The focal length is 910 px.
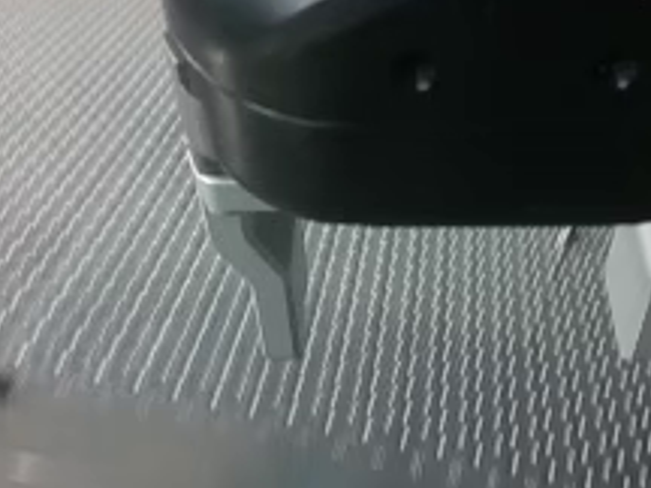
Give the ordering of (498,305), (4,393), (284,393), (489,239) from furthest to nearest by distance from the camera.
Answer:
(489,239)
(498,305)
(284,393)
(4,393)

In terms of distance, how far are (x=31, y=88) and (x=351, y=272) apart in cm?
30.0

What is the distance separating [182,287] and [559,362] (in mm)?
230

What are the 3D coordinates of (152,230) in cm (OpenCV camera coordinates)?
(-10.9, -0.8, 58.9)

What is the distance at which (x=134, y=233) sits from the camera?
583 millimetres

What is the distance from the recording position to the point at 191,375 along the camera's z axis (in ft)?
1.586

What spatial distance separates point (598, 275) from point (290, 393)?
268mm

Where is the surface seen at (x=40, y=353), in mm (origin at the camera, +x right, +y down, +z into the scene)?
(-145, 57, 478)

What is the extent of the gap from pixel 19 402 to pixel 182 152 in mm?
275

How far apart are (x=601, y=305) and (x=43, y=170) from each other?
0.382 meters

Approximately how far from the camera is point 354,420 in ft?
1.556

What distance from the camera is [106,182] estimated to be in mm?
627

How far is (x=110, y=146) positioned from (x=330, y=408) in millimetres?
290

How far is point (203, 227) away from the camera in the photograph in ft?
1.978

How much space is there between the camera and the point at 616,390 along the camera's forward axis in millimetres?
531

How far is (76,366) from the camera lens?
47.5 cm

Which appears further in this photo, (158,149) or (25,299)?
(158,149)

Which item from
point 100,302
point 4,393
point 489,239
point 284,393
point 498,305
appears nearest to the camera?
point 4,393

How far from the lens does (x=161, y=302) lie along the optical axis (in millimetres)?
529

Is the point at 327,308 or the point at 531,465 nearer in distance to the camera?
the point at 531,465

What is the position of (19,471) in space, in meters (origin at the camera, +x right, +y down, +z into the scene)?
(-0.135, 0.101, 0.412)

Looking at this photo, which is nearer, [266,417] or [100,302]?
[266,417]

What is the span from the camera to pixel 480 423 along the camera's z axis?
0.489 meters
